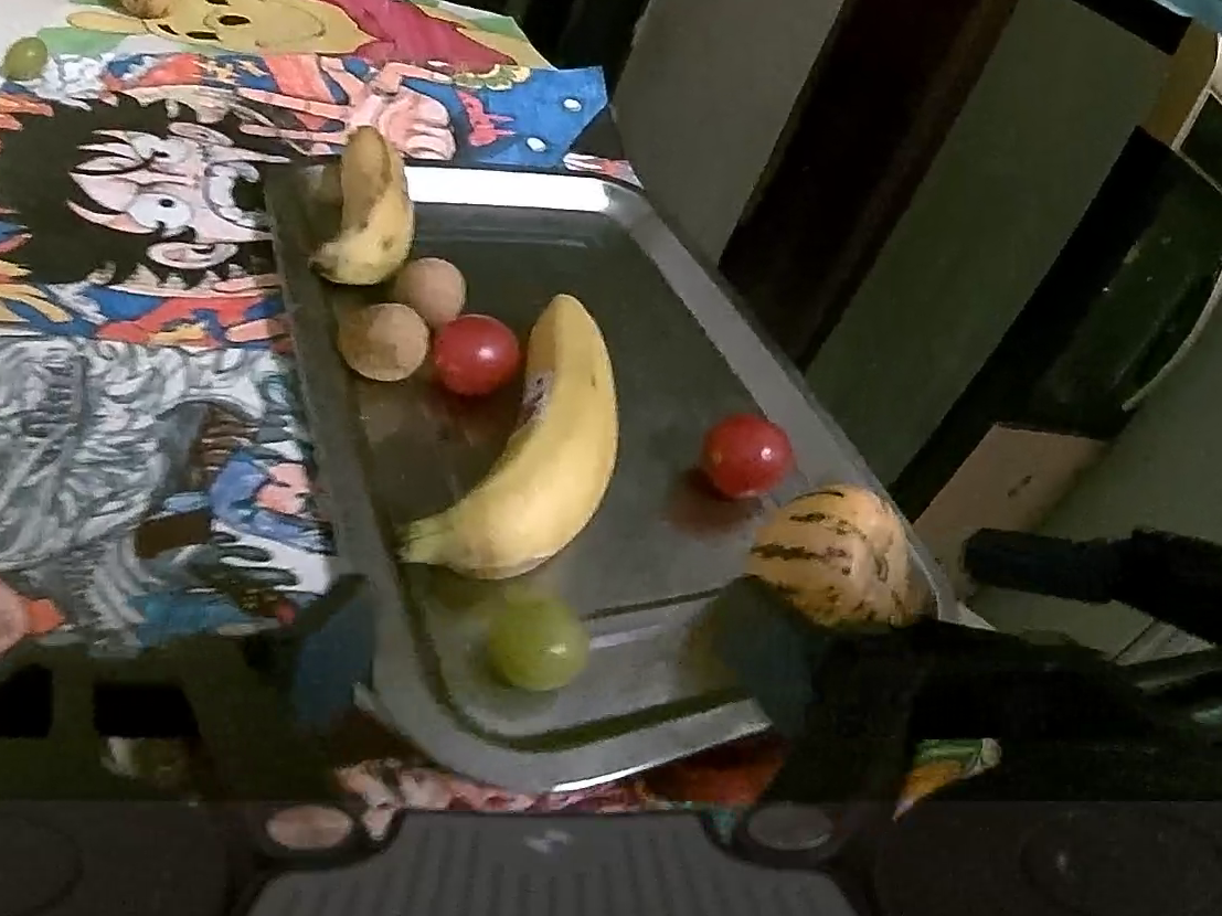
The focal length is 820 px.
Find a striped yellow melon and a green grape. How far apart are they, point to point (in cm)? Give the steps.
Striped yellow melon: at (836, 555), depth ≈ 21.1 cm
Green grape: at (538, 643), depth ≈ 19.8 cm
Offset in the image plane ≈ 8.3 cm
Depth offset = 21.1 - 19.8 = 1.3 cm
Total distance = √(offset in the image plane² + depth offset²) = √(8.3² + 1.3²) = 8.4 cm
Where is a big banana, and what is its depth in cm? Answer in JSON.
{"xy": [543, 456], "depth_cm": 23.1}
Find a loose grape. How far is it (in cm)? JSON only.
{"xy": [27, 55], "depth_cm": 35.2}
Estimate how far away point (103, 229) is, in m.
0.29
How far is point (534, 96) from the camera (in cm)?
48.9
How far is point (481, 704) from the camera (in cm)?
19.4
